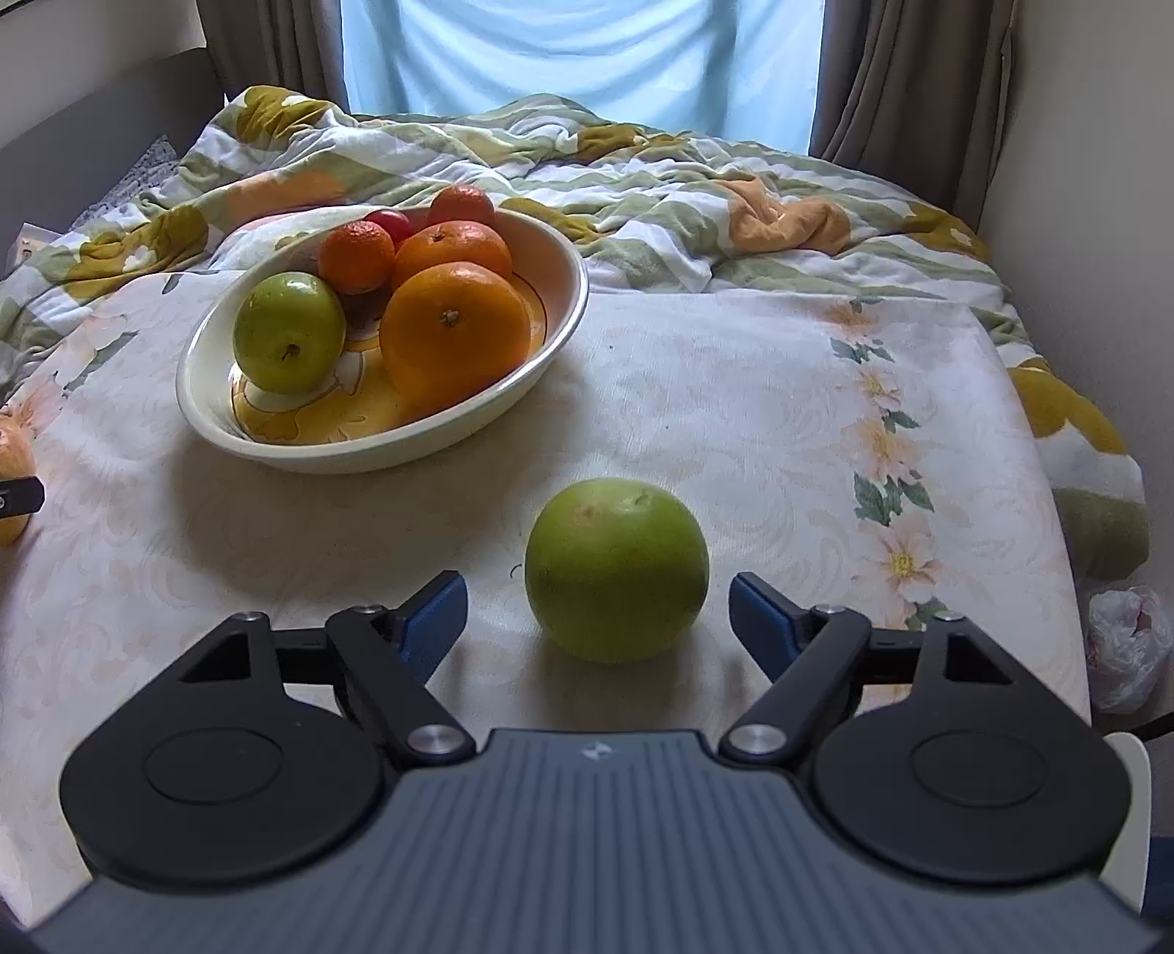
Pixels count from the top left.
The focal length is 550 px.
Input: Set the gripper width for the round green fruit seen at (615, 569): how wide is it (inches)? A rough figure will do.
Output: 2
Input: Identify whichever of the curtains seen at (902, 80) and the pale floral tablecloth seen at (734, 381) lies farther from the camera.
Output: curtains
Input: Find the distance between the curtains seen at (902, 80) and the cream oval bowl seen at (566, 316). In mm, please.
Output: 1221
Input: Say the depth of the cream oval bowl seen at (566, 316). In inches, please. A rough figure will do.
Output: 8
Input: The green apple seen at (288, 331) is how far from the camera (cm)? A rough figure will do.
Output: 19
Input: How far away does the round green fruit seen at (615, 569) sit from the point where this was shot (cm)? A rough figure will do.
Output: 13
